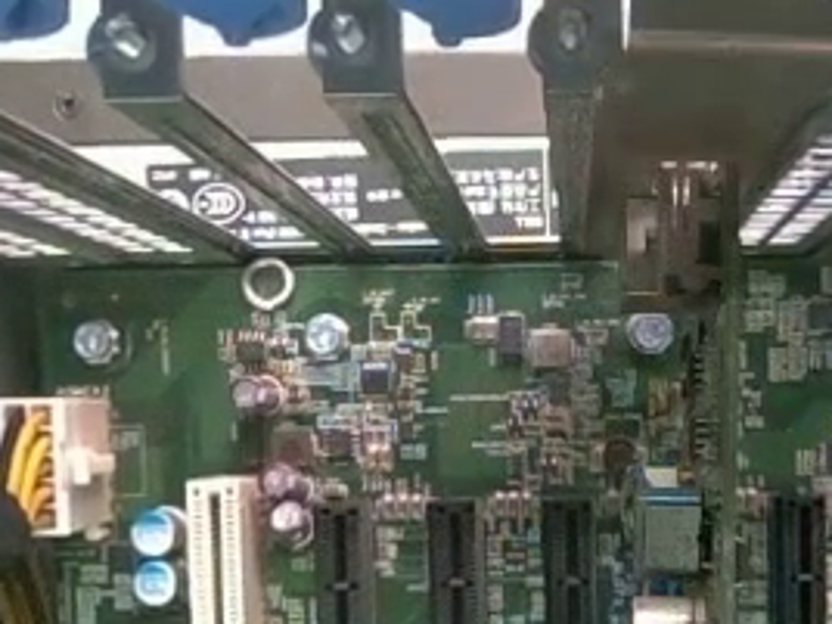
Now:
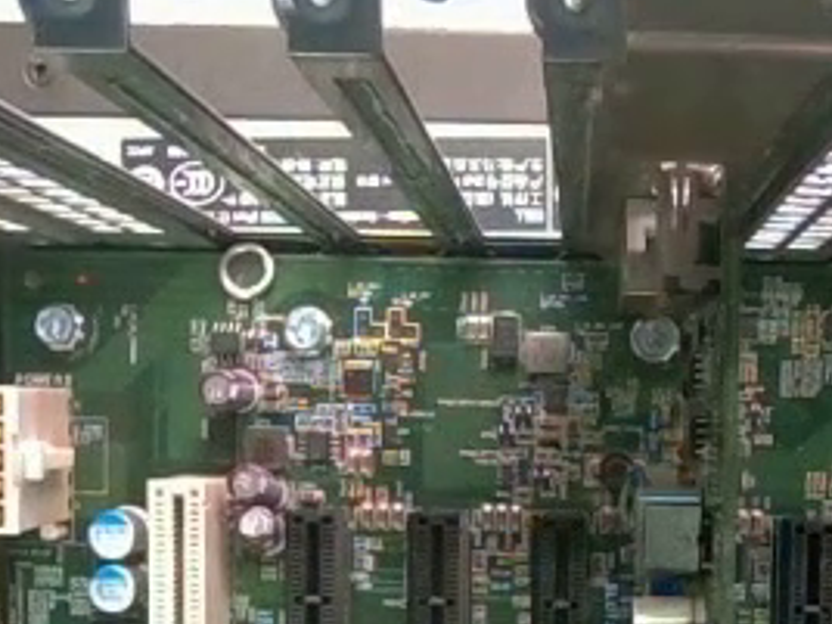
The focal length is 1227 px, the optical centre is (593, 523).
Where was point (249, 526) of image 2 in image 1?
[280, 520]
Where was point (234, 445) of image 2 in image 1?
[262, 446]
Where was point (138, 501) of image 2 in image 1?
[175, 501]
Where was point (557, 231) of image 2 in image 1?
[555, 235]
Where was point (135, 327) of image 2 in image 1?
[166, 339]
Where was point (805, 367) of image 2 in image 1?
[791, 353]
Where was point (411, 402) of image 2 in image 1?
[425, 399]
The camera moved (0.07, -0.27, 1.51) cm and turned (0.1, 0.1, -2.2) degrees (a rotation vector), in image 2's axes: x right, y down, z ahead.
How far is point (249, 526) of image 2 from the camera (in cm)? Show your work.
Match in image 1: (280, 520)
Lens distortion: small
With the camera's turn undone = (280, 520) rotated by (-0.1, -0.1, 2.2) degrees = (278, 510)
Disparity in x = 278 − 249 = 29 px
Pixels from centre = 278 − 593 = -315 px
Depth = (focal length × move right − pixels from centre × move ahead) ÷ disparity = (1227 × 0.07 − (-315) × 1.51) ÷ 29 = (85.89 − (-475.65)) ÷ 29 = 561.54 ÷ 29 = 19.4 cm
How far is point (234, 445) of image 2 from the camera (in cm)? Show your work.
Match in image 1: (262, 446)
Lens distortion: small
With the camera's turn undone = (262, 446) rotated by (-0.1, -0.1, 2.2) degrees = (263, 435)
Disparity in x = 263 − 234 = 29 px
Pixels from centre = 263 − 593 = -330 px
Depth = (focal length × move right − pixels from centre × move ahead) ÷ disparity = (1227 × 0.07 − (-330) × 1.51) ÷ 29 = (85.89 − (-498.3)) ÷ 29 = 584.19 ÷ 29 = 20.1 cm
